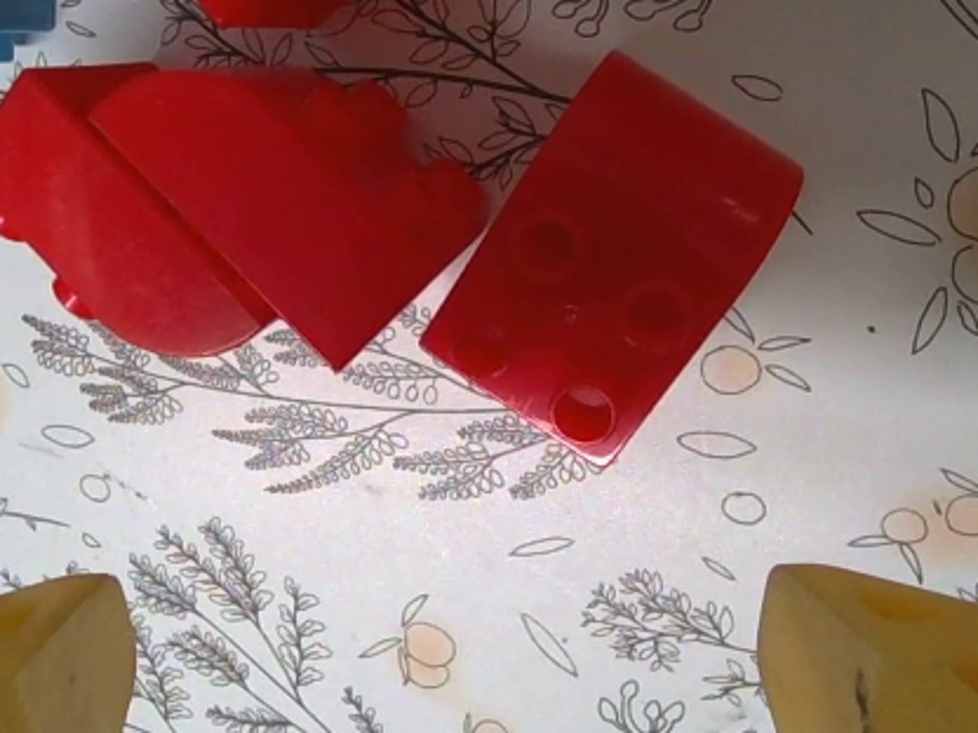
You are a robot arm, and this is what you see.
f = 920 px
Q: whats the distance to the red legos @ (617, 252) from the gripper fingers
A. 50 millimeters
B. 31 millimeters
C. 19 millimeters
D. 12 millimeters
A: A. 50 millimeters
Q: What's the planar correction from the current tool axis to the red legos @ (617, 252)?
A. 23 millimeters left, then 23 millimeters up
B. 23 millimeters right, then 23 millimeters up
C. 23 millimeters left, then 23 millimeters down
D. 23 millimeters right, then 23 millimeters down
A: B. 23 millimeters right, then 23 millimeters up
